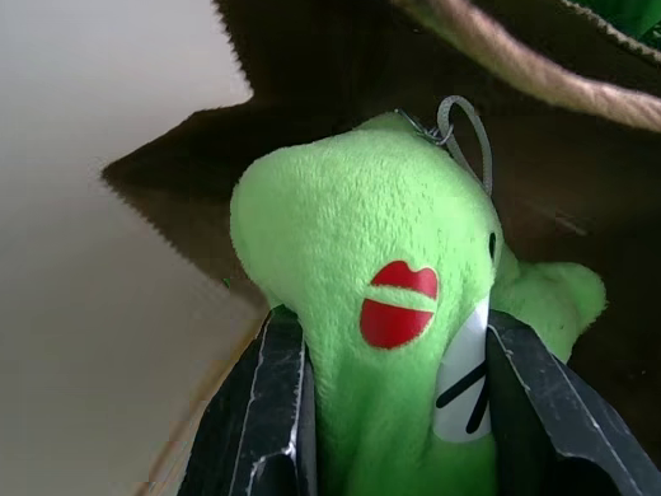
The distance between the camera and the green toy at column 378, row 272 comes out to 8 cm.
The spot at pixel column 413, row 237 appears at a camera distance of 8 cm.
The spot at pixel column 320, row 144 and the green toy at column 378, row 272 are 3 cm apart.
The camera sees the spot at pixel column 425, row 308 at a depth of 7 cm.
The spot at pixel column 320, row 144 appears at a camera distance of 9 cm.
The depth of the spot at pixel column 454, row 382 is 8 cm.
